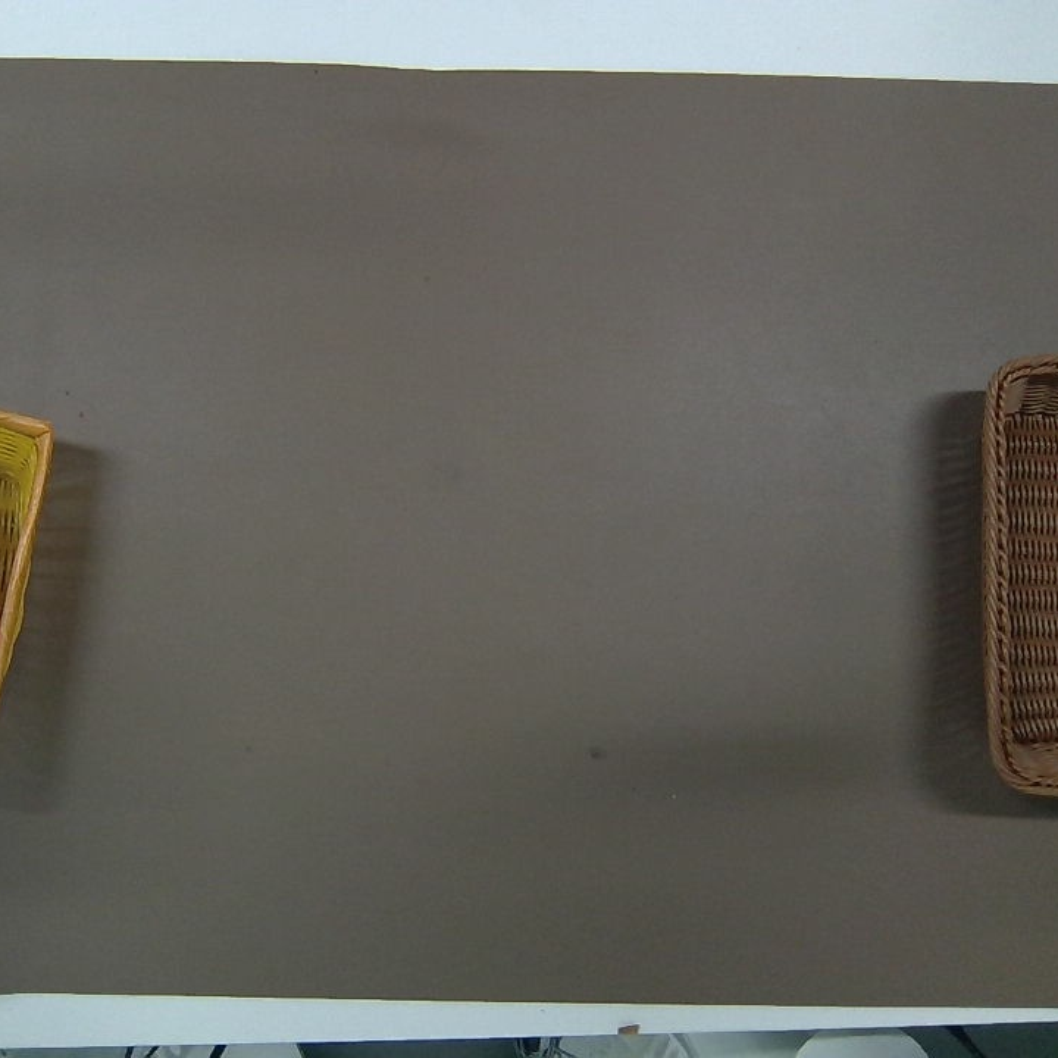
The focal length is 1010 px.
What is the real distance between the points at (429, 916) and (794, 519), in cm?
44.9
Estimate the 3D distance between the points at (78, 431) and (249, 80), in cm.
34.1
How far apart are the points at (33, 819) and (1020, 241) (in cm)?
97.6
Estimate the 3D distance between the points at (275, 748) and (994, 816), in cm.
60.0
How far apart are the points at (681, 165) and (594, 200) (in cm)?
8.3
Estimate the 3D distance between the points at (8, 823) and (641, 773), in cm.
52.4
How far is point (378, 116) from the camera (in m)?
0.88
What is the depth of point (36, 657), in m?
0.84
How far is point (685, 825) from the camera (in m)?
0.84
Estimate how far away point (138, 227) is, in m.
0.88
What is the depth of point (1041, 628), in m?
0.83
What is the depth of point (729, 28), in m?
0.89
